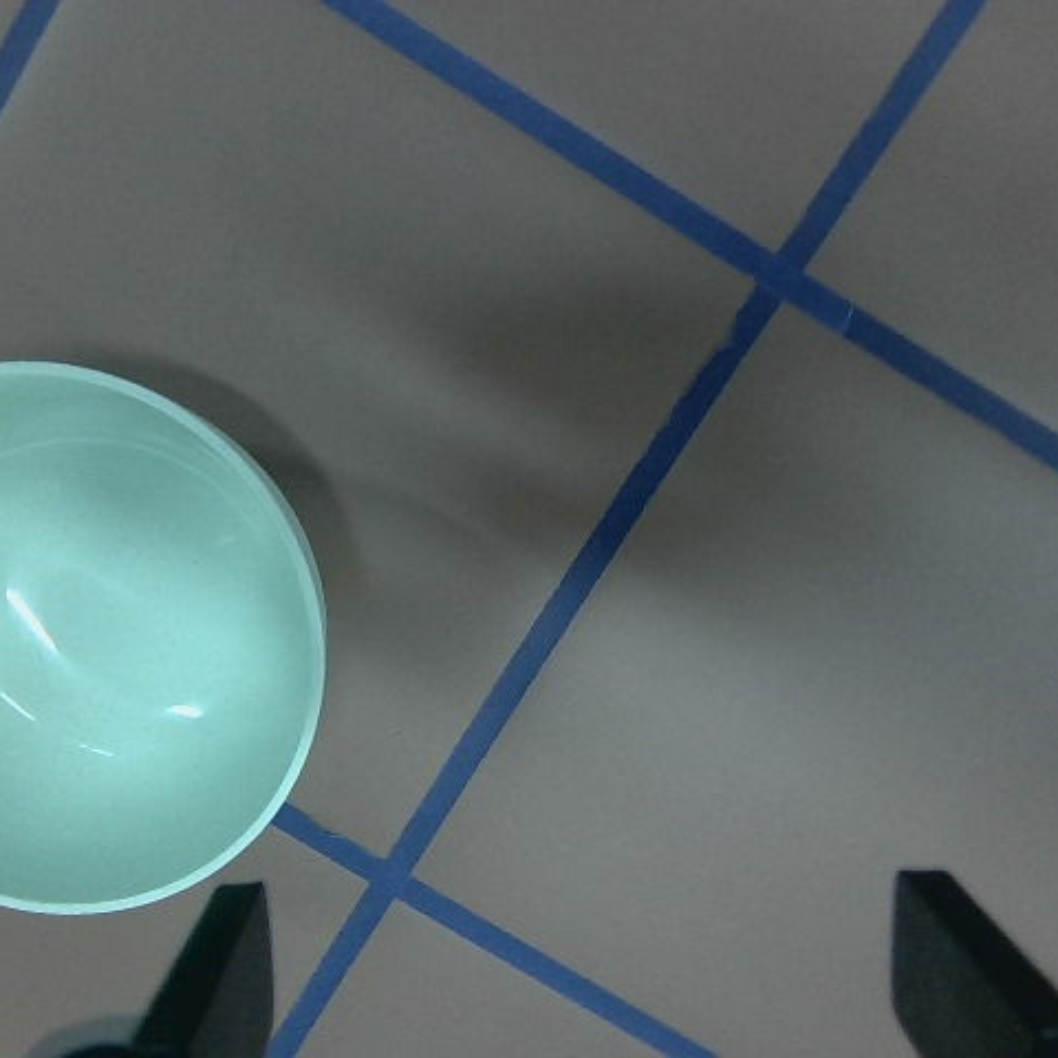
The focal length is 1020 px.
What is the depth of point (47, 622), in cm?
32.3
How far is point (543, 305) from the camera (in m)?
0.31
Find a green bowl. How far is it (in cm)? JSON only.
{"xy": [56, 596], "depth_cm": 32.3}
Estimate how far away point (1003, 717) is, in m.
0.32
